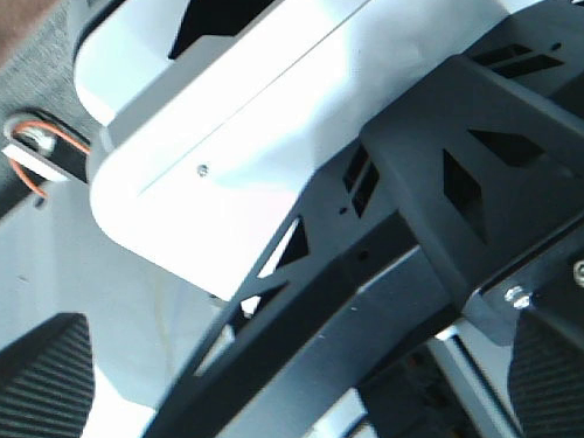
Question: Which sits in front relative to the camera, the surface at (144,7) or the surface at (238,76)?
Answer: The surface at (238,76).

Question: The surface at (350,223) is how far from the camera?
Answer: That's 34.4 centimeters.

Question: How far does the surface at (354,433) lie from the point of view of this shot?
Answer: Close to 42.4 centimeters.

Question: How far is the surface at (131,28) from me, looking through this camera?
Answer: About 53.4 centimeters.

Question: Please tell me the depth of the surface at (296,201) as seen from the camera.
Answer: It's roughly 42.1 centimeters from the lens.

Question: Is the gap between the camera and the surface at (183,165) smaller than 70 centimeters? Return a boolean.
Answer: true

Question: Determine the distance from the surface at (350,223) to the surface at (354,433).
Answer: They're about 17.2 centimeters apart.

